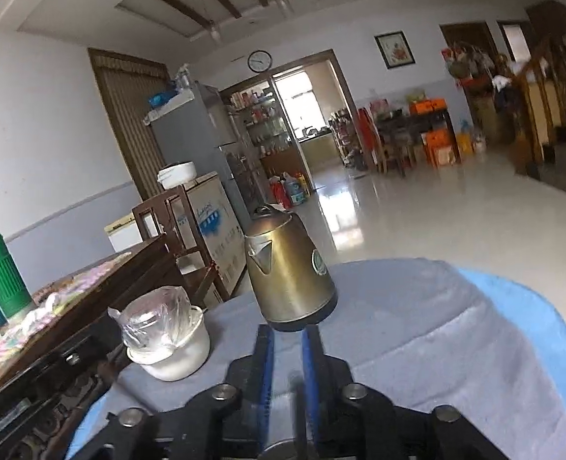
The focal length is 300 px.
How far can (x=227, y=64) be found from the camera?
161.48 inches

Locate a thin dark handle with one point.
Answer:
(302,437)

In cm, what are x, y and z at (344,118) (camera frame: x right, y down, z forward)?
(96.3, -177.0, 450.4)

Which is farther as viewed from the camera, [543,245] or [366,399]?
[543,245]

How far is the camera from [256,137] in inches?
175.62

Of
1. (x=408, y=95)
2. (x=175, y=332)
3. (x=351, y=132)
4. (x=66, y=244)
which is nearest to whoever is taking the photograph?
(x=175, y=332)

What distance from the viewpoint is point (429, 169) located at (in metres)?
3.536

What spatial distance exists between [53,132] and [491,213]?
322.0 cm

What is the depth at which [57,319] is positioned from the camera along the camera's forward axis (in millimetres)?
510

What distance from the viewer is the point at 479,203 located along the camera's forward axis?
6.949 ft

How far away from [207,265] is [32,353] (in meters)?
1.213

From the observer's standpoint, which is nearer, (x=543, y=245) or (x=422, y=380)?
(x=422, y=380)

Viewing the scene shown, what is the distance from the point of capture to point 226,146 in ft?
9.864

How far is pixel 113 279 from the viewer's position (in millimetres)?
709

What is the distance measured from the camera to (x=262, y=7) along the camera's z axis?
10.302 feet

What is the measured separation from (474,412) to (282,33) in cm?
480.7

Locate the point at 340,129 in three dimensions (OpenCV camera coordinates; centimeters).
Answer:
(91.3, -161.5, 460.7)

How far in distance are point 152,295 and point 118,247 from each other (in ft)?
4.774
